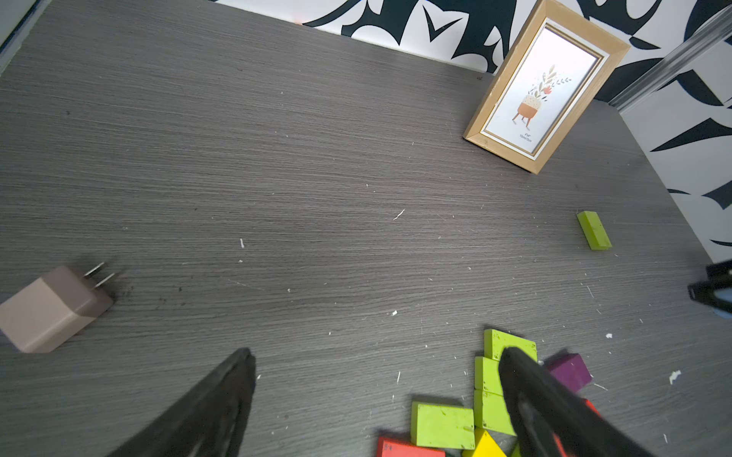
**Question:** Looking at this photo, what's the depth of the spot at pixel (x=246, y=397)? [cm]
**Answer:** 9.1 centimetres.

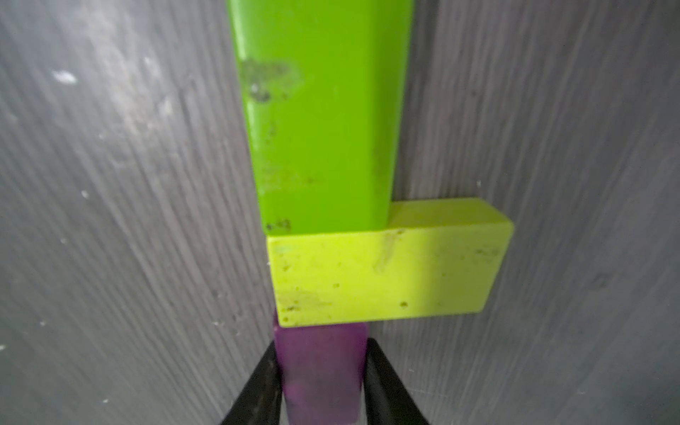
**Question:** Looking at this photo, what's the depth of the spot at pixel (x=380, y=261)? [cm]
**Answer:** 5.8 centimetres.

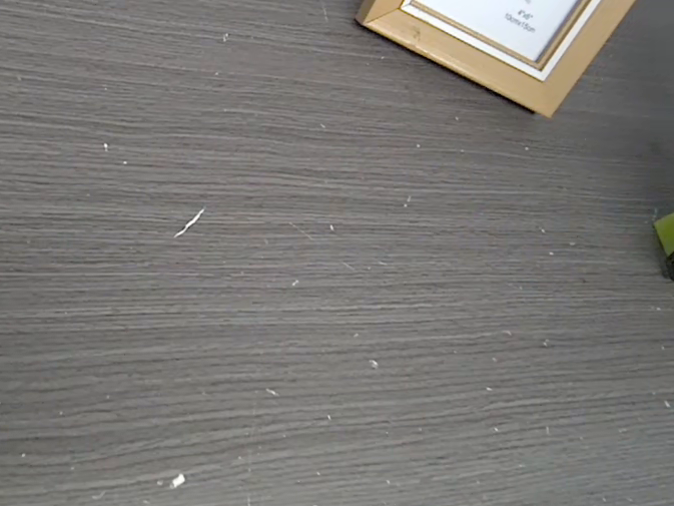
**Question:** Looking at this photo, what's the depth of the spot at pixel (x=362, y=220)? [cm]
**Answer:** 38.9 centimetres.

